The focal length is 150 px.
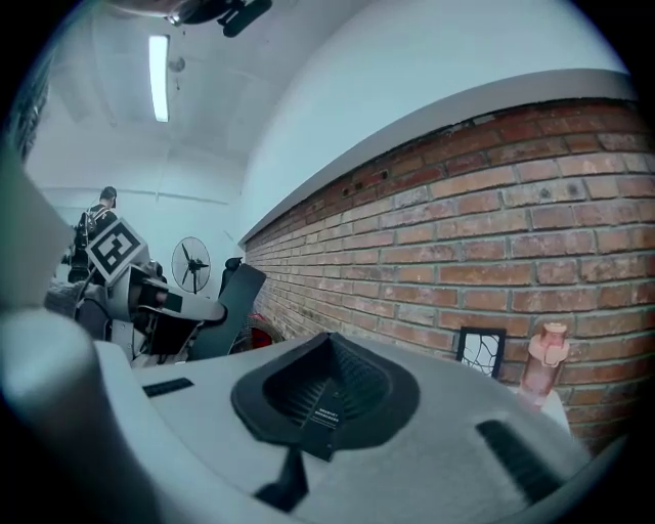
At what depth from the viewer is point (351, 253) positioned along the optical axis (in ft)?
1.984

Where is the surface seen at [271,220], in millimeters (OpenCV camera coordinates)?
(-480, -309, 1222)

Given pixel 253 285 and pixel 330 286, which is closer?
pixel 253 285

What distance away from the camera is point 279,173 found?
0.926m

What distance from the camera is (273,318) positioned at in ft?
4.000

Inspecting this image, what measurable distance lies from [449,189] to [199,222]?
119.55 inches

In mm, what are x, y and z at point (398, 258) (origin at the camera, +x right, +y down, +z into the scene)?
(212, 2, 451)

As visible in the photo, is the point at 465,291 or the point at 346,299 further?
the point at 346,299

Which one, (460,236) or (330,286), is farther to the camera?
(330,286)

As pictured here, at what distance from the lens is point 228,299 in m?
0.190

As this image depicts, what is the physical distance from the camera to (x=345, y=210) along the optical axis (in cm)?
64.5

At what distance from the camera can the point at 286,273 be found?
106.8 centimetres

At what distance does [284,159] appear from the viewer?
35.42 inches

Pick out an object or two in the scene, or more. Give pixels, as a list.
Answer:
- handset (325, 418)

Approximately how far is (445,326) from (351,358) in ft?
1.308

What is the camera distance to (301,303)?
2.878 ft

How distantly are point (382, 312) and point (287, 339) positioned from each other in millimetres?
816

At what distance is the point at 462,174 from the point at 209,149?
368.7 centimetres
